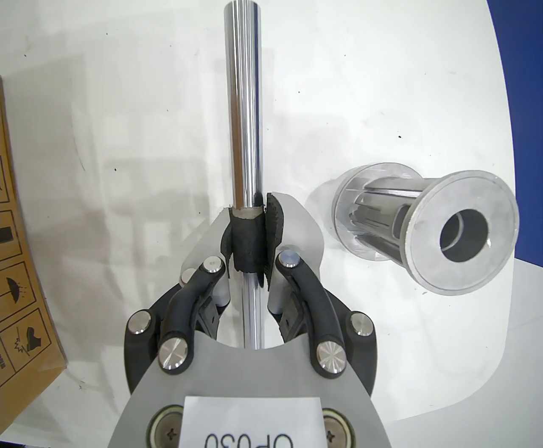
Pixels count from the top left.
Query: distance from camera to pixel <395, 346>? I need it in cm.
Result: 14.0 centimeters
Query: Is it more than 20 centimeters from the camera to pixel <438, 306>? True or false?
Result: False
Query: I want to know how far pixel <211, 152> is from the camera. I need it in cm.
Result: 12.0 centimeters
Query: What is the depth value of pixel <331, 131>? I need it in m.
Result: 0.117 meters
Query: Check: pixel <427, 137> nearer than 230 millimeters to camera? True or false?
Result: True
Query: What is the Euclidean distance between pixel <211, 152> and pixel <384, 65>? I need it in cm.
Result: 11.5 centimeters
